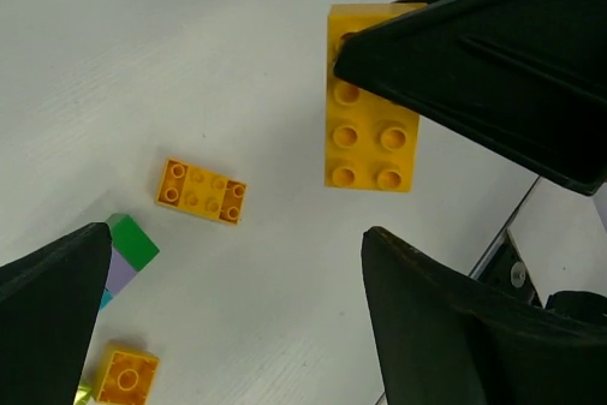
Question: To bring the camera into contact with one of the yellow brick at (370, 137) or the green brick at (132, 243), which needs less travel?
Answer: the yellow brick

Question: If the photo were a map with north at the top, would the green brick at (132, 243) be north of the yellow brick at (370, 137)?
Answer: no

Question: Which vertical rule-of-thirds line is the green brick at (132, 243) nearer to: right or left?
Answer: left

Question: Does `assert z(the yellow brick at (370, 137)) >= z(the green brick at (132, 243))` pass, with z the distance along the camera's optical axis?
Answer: no

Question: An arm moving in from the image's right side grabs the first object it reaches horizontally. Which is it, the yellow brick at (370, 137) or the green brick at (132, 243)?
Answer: the yellow brick

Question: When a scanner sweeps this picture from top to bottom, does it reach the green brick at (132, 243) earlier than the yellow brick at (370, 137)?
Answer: no

